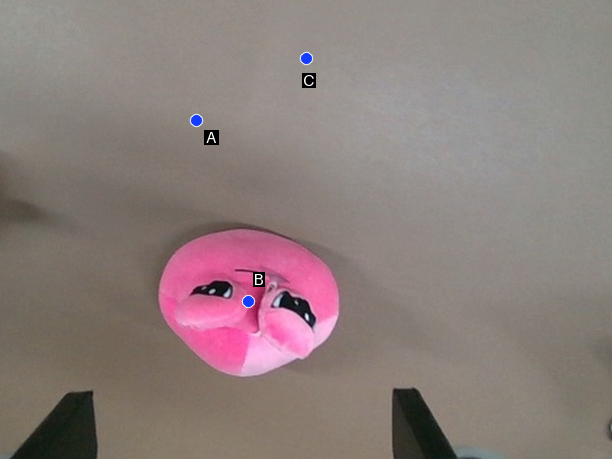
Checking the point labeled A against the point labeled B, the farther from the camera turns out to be the point labeled A.
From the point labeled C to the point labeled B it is 279 mm.
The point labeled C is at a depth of 558 mm.
